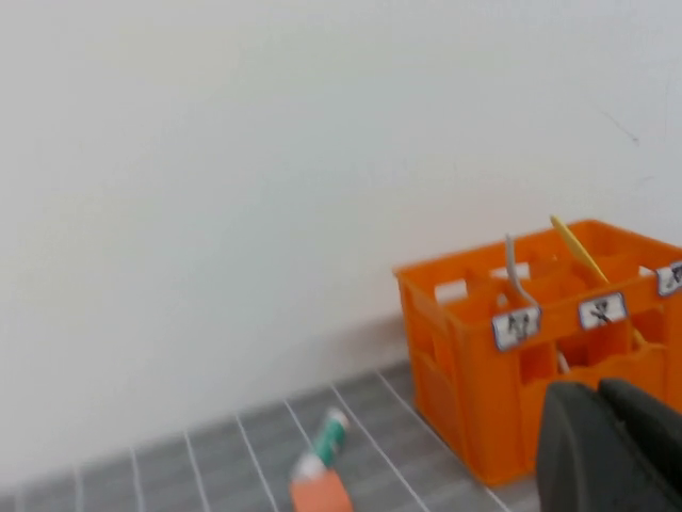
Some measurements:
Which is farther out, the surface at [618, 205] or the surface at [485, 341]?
the surface at [618, 205]
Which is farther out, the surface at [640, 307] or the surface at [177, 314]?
the surface at [177, 314]
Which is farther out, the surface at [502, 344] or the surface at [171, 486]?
the surface at [171, 486]
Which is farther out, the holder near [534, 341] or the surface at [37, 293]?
the surface at [37, 293]
